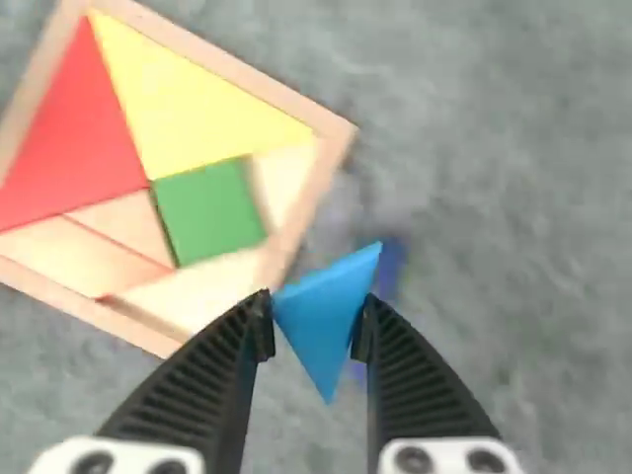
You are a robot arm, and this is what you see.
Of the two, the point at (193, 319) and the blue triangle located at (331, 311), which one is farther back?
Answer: Farther: the point at (193, 319)
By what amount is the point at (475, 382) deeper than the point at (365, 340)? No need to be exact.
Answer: Close to 9 centimeters.
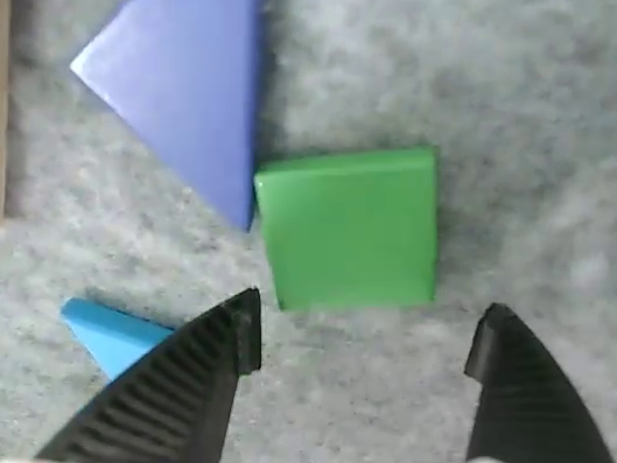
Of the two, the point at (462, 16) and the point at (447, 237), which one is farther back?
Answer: Farther: the point at (447, 237)
